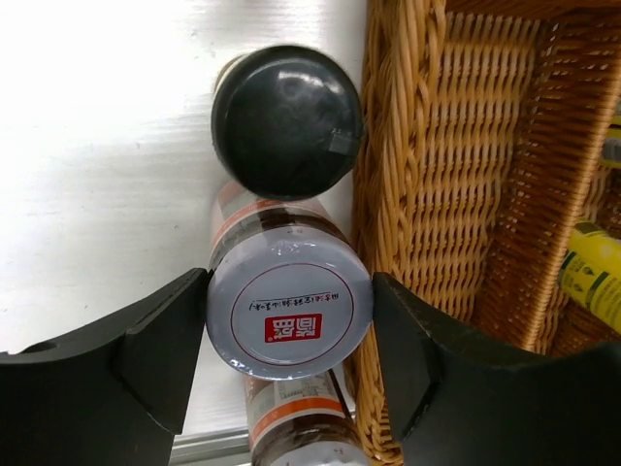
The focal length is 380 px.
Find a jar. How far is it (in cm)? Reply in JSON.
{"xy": [289, 293], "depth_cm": 13.0}
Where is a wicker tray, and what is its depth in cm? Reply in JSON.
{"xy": [490, 96], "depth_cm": 21.1}
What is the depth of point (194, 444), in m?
0.277
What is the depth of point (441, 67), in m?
0.198
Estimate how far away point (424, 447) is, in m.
0.083
